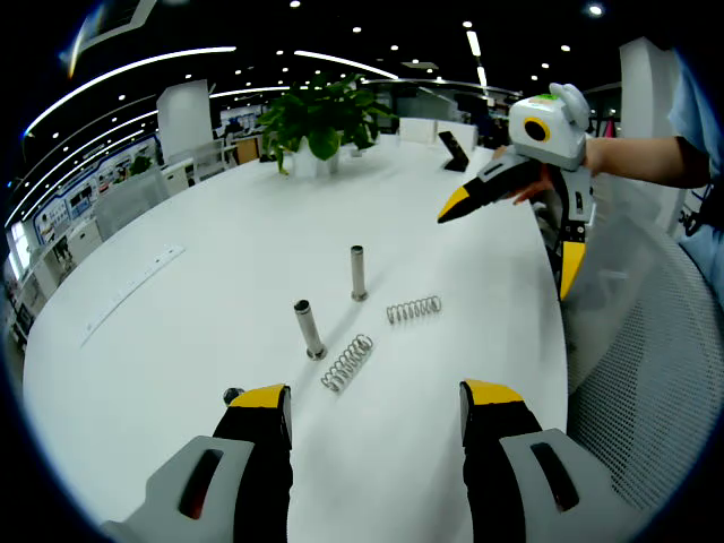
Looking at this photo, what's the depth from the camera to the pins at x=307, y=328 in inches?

6.6 inches

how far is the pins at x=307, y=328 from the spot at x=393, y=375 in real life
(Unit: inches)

3.0 inches

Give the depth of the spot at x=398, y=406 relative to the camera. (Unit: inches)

6.2 inches

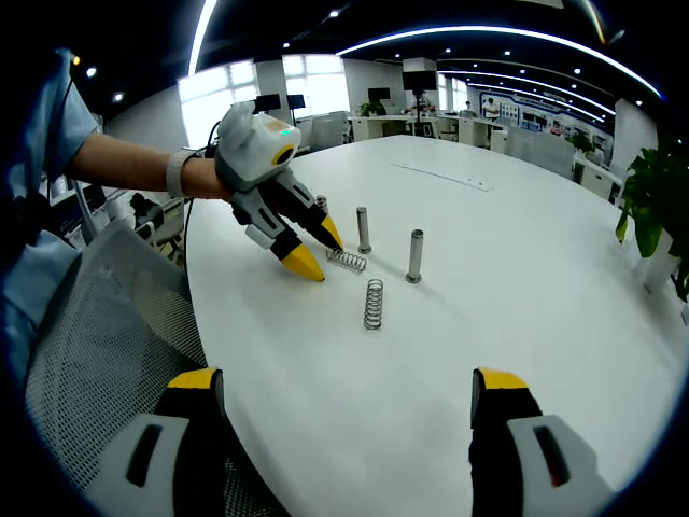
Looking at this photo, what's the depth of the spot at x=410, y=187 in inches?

18.0 inches

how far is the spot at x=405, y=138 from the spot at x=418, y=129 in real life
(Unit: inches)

107.9 inches

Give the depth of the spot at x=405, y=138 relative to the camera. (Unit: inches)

41.0 inches

